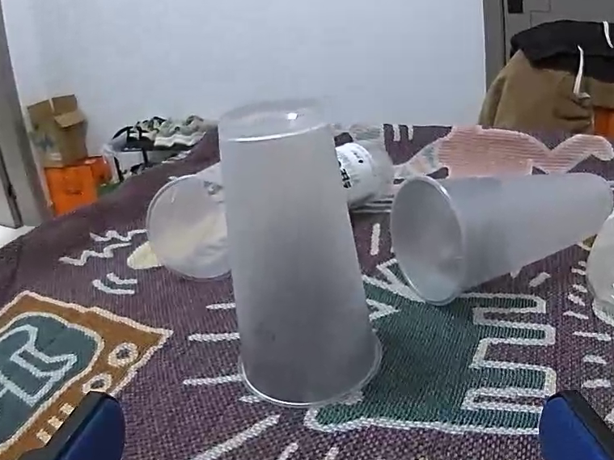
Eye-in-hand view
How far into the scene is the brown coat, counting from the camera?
103.0 centimeters

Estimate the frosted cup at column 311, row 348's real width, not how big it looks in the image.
6.3 centimeters

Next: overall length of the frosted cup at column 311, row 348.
15.9 centimeters

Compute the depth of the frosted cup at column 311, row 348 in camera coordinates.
25.1 centimeters

